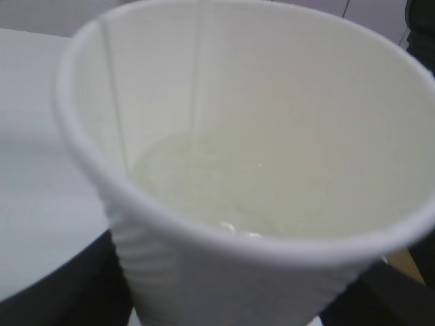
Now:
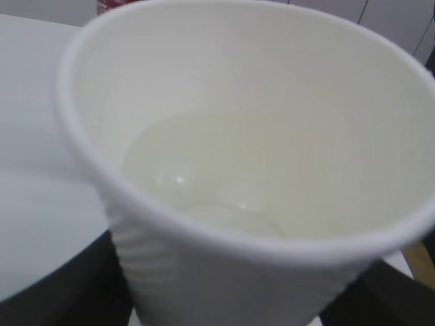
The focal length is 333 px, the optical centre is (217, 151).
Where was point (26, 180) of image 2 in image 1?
[6, 192]
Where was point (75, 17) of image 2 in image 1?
[55, 26]
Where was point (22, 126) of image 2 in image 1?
[1, 138]
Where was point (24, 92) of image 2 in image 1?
[3, 102]
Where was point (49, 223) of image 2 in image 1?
[30, 236]
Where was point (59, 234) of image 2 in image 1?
[40, 246]
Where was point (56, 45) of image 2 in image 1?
[35, 55]
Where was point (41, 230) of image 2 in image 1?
[21, 243]
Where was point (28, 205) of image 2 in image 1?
[7, 218]
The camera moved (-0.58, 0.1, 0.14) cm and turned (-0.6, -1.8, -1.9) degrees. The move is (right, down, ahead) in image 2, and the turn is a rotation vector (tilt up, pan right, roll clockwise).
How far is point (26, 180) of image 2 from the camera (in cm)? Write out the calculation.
In image 1: (6, 192)
Lens distortion: small
With the camera's turn undone = (6, 192) rotated by (0.6, 1.8, 1.9) degrees = (19, 181)
Disparity in x = 19 - 26 = -7 px, too small to triangulate
Depth by eye: about 24.8 cm
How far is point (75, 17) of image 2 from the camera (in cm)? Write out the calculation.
In image 1: (55, 26)
Lens distortion: small
With the camera's turn undone = (55, 26) rotated by (0.6, 1.8, 1.9) degrees = (71, 19)
Disparity in x = 71 - 75 = -4 px, too small to triangulate
Depth by eye: about 62.5 cm
